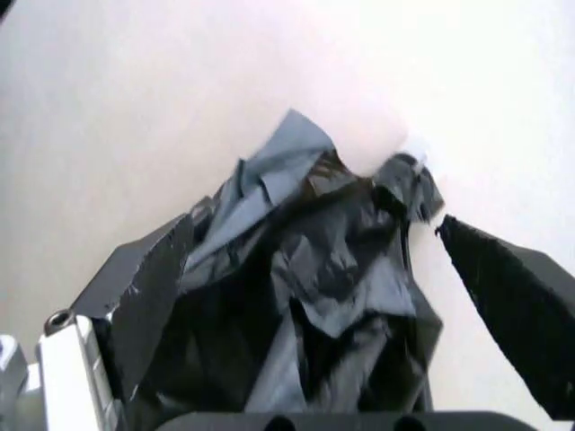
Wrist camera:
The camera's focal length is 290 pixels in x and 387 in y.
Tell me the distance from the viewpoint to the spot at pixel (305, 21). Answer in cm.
40 cm.

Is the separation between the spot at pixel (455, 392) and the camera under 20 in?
Yes

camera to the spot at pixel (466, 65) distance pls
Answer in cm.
Close to 36 cm.

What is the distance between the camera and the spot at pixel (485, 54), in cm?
It's roughly 36 cm from the lens.

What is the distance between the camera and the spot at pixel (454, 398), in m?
Somewhere near 0.33 m.

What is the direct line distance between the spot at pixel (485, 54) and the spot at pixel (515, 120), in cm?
They're about 7 cm apart.

